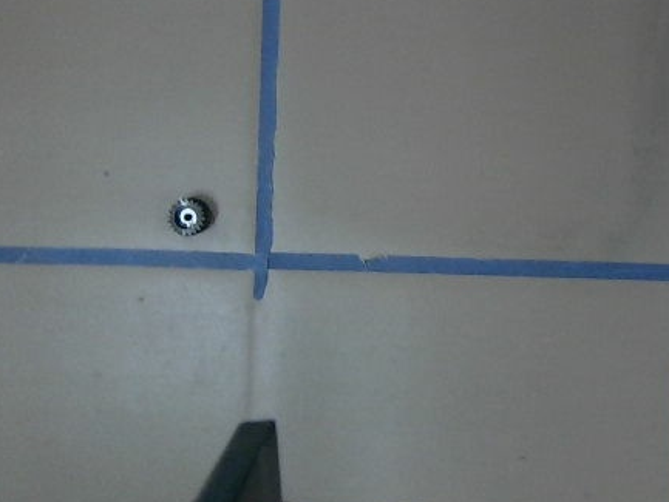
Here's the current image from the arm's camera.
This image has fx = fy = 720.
> to point at the small toothed steel gear how must the gripper move in left right and up down
A. left by 0.154 m; up by 0.006 m B. right by 0.154 m; up by 0.006 m
A
> Along the approach axis only, how far from the fingertips to the small toothed steel gear?
A. 0.369 m B. 0.250 m C. 0.115 m D. 0.169 m
B
